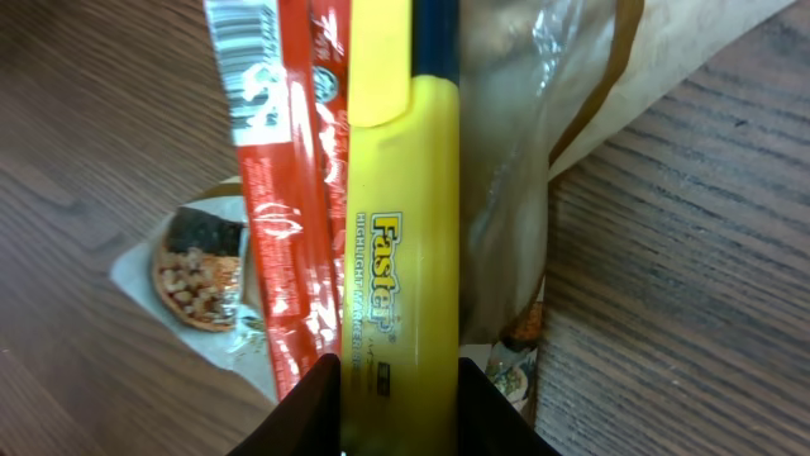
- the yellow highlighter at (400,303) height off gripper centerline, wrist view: 0.026 m up
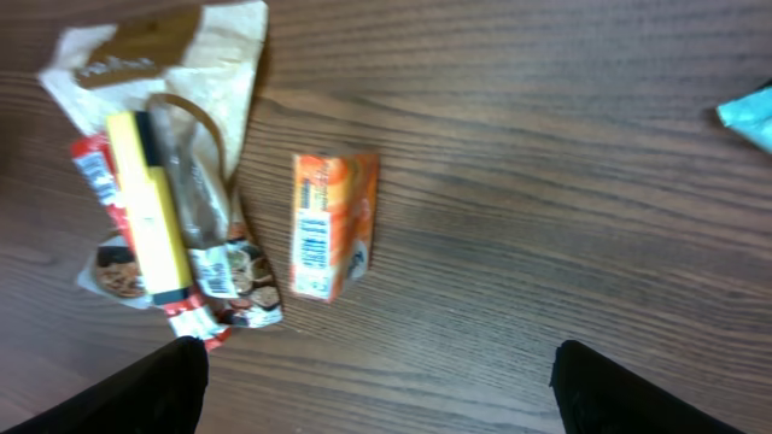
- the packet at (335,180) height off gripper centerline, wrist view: 0.010 m up
